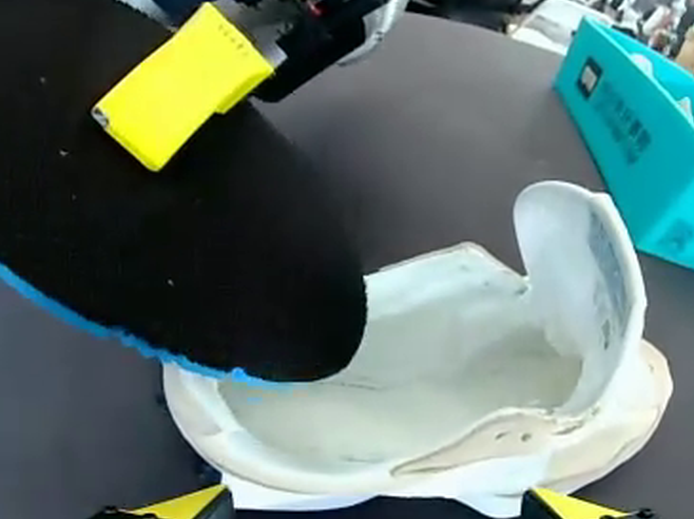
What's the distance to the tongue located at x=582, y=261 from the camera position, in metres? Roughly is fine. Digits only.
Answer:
0.11
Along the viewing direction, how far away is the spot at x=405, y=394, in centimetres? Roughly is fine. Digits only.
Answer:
16
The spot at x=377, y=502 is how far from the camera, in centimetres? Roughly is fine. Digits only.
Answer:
19
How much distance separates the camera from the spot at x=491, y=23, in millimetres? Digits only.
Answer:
1436
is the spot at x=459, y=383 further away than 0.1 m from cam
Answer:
Yep
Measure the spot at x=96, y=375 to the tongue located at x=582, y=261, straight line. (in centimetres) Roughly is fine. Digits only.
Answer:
28
